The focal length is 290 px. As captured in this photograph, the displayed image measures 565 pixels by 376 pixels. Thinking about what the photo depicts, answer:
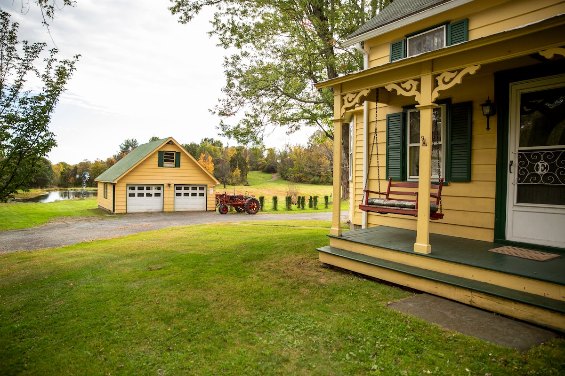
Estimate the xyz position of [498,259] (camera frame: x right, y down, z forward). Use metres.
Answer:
(2.75, 0.91, 3.73)

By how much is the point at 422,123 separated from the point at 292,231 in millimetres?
6944

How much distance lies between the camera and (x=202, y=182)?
68.8 feet

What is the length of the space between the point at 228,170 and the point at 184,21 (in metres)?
32.3

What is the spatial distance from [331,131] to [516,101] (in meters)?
13.4

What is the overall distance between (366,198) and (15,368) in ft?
16.5

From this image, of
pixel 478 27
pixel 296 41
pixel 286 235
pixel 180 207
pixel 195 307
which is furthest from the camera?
pixel 180 207

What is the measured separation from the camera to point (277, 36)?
43.9 ft

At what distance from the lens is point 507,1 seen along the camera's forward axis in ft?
16.5

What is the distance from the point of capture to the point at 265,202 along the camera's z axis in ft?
90.3

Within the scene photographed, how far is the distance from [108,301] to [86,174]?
4006 centimetres

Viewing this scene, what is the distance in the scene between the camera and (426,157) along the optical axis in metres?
4.02

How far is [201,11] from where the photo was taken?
10.9 meters

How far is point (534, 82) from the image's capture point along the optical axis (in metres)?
4.30

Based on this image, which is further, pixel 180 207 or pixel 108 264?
pixel 180 207

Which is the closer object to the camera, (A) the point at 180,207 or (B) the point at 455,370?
(B) the point at 455,370

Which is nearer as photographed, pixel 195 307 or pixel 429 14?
pixel 195 307

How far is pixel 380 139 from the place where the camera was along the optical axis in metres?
6.44

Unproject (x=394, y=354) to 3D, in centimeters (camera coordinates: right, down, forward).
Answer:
(95, 141, 249)

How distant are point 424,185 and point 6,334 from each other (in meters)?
5.15

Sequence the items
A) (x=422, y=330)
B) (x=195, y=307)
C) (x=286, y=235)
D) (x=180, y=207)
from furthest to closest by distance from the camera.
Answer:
(x=180, y=207) > (x=286, y=235) > (x=195, y=307) > (x=422, y=330)

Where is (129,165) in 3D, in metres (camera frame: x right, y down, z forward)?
(-10.19, -1.49, 19.59)

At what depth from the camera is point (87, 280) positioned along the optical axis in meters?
4.70
